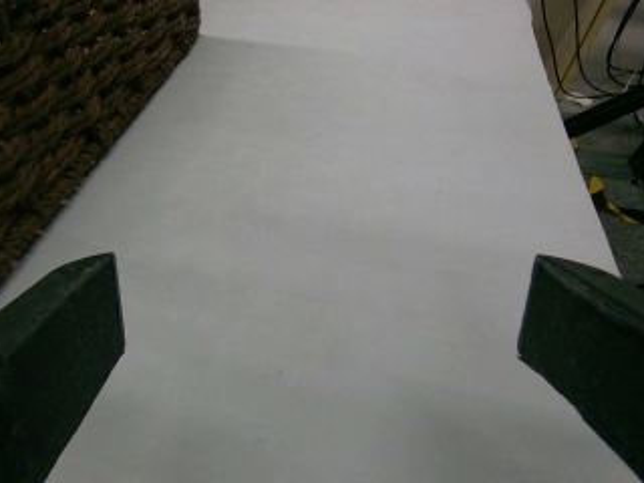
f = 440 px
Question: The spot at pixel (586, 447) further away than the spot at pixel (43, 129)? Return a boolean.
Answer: false

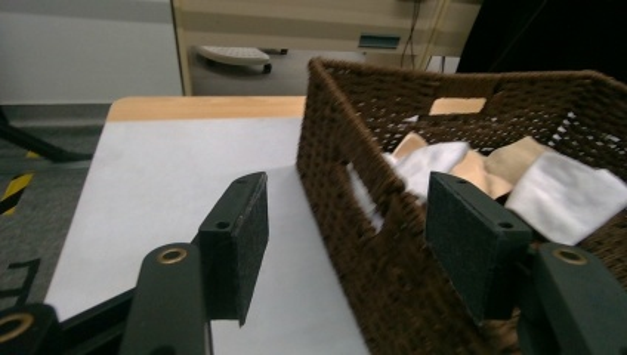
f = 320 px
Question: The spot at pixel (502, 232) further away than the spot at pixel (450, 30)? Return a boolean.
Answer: false

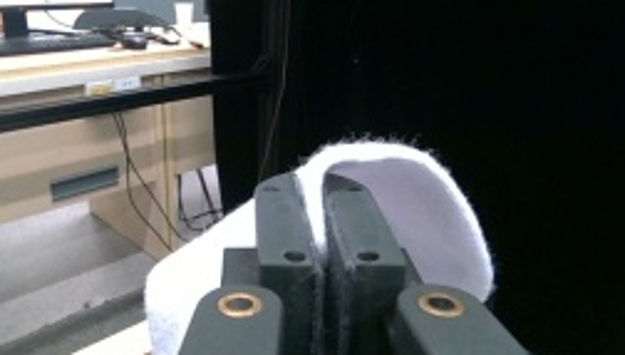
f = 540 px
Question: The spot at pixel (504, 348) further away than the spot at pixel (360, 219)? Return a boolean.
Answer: false

